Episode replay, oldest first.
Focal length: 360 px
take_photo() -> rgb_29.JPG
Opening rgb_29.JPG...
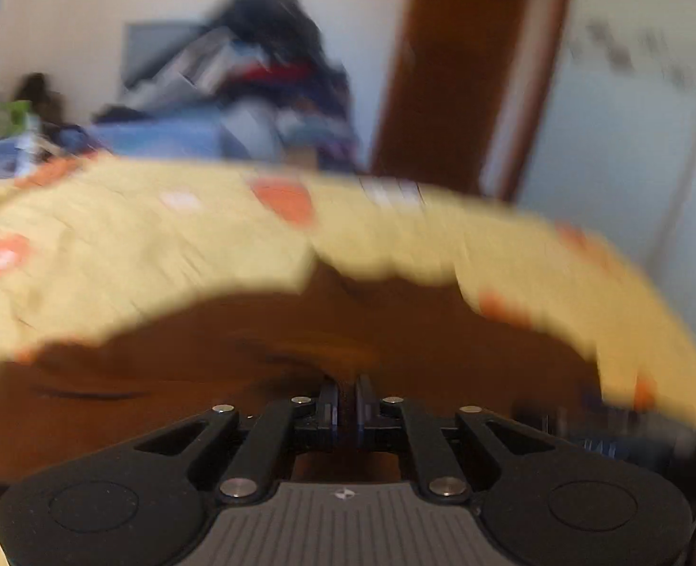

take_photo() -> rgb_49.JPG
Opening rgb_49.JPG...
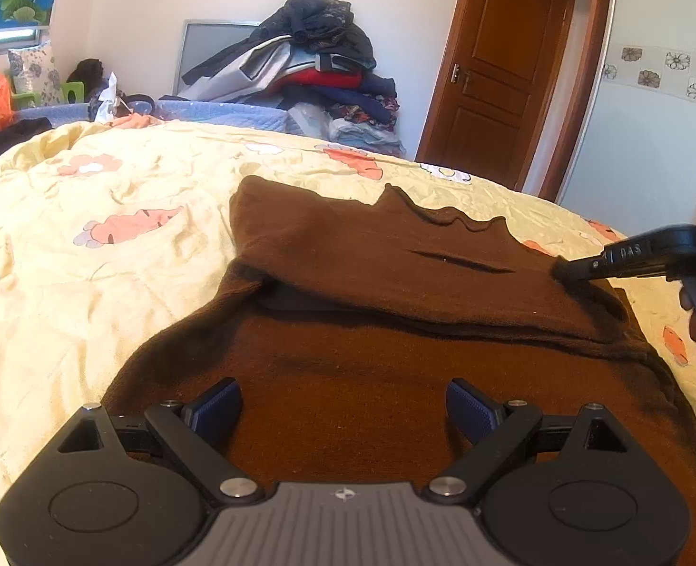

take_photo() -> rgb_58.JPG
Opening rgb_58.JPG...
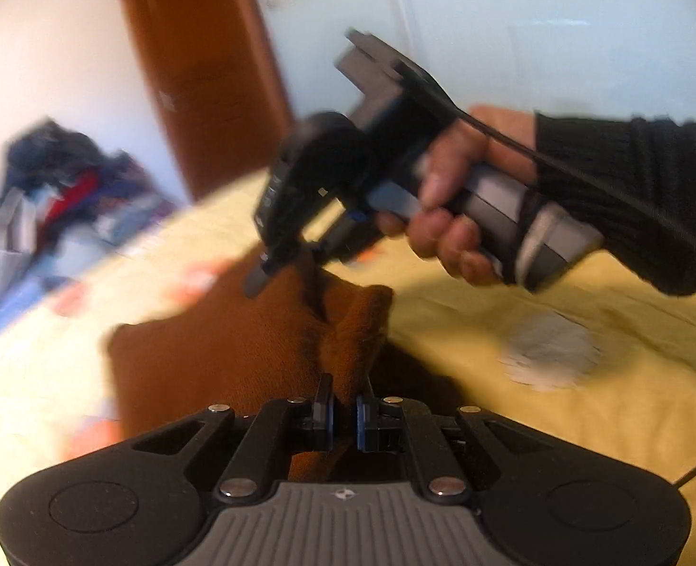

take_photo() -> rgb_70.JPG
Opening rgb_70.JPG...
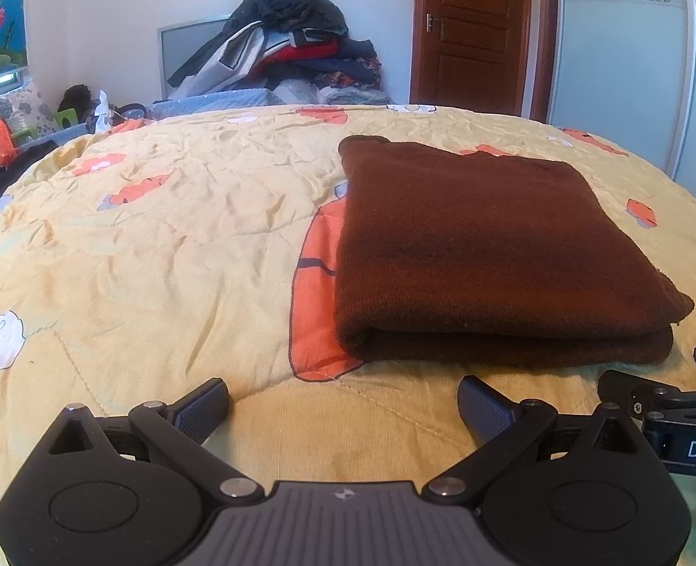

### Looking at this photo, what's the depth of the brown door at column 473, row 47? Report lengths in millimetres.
1987 millimeters

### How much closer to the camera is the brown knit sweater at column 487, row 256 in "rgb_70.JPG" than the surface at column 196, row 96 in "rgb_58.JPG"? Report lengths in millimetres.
1873 millimeters

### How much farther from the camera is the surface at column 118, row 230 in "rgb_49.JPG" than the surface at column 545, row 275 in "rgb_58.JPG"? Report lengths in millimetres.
89 millimeters

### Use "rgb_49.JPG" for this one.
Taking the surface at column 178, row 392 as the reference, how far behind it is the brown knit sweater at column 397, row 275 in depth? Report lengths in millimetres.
111 millimeters

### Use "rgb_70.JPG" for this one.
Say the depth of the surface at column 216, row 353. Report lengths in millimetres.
162 millimeters

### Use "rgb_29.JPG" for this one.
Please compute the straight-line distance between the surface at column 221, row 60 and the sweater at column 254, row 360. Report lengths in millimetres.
1670 millimeters

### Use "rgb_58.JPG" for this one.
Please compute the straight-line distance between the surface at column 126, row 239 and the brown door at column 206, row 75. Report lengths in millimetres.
1258 millimeters

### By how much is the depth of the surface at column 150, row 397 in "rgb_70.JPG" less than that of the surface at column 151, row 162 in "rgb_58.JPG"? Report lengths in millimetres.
1879 millimeters

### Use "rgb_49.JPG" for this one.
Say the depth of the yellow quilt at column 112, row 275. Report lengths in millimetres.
192 millimeters

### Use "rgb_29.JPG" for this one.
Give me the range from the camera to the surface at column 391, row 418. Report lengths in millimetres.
99 millimeters

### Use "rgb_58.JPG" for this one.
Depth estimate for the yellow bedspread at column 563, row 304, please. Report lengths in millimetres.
244 millimeters

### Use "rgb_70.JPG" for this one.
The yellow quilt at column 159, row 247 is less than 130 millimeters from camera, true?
no

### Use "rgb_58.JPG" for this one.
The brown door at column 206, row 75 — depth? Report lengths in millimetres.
2031 millimeters

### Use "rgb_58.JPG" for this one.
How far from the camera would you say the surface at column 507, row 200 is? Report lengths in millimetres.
155 millimeters

